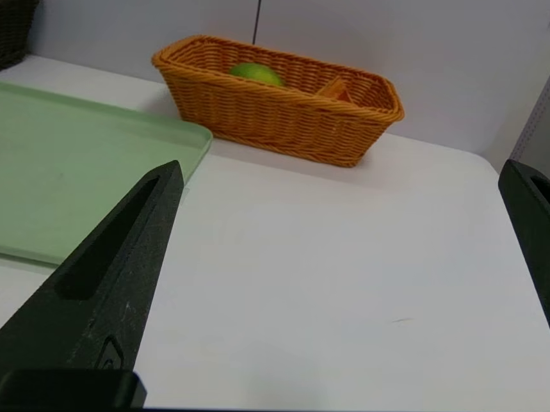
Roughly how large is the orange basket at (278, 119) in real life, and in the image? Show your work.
Real span ≈ 25.4 cm
Opposite edges: (162, 74), (387, 127)
Span in pixels = sqrt((387 - 162)^2 + (127 - 74)^2) = 231 px
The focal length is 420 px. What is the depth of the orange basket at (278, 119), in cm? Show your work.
Distance = focal length * real span / span in pixels = 420 * 25.4 / 231 = 46.2 cm
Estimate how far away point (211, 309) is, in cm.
27.8
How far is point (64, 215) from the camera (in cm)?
32.5
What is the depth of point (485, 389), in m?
0.268
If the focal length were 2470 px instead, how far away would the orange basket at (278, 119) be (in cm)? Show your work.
Distance = focal length * real span / span in pixels = 2470 * 25.4 / 231 = 271.6 cm
